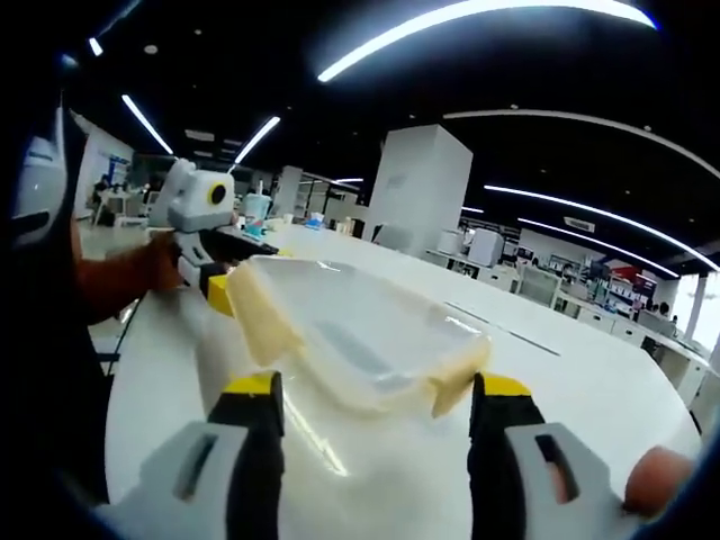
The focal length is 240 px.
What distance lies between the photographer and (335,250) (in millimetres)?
937

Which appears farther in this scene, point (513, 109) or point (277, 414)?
point (513, 109)

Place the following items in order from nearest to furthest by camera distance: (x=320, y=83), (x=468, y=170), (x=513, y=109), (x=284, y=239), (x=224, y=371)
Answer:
(x=224, y=371) < (x=284, y=239) < (x=513, y=109) < (x=320, y=83) < (x=468, y=170)

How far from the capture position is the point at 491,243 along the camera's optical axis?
7.763 ft

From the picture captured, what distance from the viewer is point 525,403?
0.229 ft

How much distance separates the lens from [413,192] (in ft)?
10.445

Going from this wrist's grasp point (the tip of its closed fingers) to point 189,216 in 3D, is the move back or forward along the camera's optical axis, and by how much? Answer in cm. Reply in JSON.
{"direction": "forward", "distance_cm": 6.1}

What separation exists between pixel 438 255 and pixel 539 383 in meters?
2.938

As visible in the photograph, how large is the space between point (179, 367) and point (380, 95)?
11.780 feet

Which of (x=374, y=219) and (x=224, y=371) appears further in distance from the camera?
(x=374, y=219)

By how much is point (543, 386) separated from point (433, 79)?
3047mm

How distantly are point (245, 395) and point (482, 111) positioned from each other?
11.182 ft

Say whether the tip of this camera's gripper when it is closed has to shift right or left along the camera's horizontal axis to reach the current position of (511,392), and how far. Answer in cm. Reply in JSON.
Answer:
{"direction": "right", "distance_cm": 4.9}

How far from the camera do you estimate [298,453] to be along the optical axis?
0.347ft

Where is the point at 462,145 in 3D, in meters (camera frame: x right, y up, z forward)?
(1.493, 2.115, 3.305)

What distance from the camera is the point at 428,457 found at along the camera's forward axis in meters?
0.121

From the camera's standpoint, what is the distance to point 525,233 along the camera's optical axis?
5481 mm

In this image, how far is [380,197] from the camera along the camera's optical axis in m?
3.610

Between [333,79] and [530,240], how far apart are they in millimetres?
5913

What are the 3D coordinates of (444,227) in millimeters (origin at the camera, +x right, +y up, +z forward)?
(1112, 704, 3480)

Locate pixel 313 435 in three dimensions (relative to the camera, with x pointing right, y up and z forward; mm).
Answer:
(-38, -105, 124)

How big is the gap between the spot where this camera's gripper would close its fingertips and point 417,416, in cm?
7.3

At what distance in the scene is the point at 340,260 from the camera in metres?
0.745

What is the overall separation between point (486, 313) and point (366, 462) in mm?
492

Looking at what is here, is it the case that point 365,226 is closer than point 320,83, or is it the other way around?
point 320,83

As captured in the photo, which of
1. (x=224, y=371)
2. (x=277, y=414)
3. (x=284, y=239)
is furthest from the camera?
(x=284, y=239)

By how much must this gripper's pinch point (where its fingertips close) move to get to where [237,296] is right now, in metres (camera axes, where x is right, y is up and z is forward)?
(-0.099, 0.040, 0.009)
